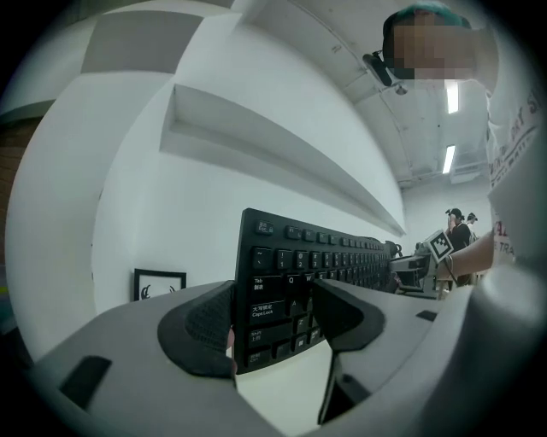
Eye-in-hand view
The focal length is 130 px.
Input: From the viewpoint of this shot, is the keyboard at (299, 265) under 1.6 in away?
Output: no
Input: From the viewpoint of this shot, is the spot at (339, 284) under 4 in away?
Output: yes
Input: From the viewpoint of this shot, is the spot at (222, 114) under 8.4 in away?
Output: no
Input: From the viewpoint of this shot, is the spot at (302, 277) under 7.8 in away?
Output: yes
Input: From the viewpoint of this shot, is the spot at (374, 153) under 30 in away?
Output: no
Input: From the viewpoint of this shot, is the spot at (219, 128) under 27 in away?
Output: yes
